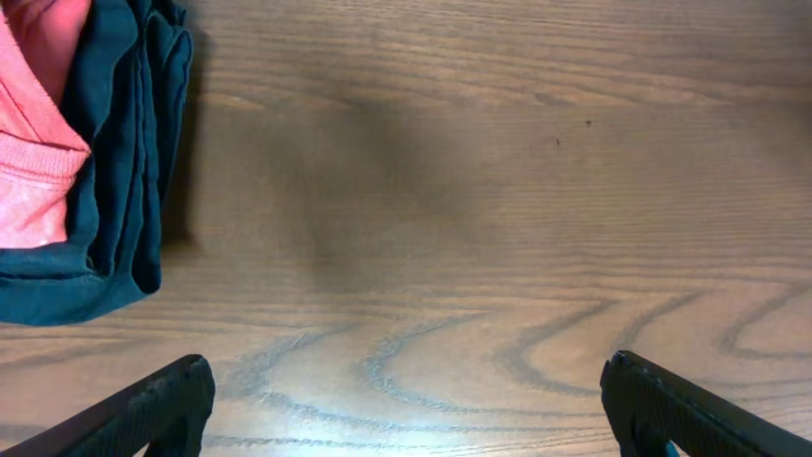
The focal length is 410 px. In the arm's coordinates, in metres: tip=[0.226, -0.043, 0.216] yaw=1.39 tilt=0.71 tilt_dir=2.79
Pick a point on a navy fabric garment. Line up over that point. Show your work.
Navy fabric garment: at (69, 281)
Going straight down, the gripper lands at: (366, 343)
Offset right in the picture ~ -0.162 m
Offset up in the picture ~ 0.033 m
Picture right, in the arm's axes = (cos(yaw), sin(yaw)) = (cos(1.39), sin(1.39)) = (0.180, 0.984)
Picture up, in the arm's axes = (-sin(yaw), cos(yaw)) = (-0.984, 0.180)
Move = offset right * picture right + offset up * picture up = -0.162 * (0.180, 0.984) + 0.033 * (-0.984, 0.180) = (-0.062, -0.153) m
Goal = tip + move = (0.226, -0.043) + (-0.062, -0.153) = (0.164, -0.196) m
Length of the move = sqrt((-0.062)**2 + (-0.153)**2) = 0.165 m
Lined up already (within 0.02 m)? 0.165 >= 0.02, so no
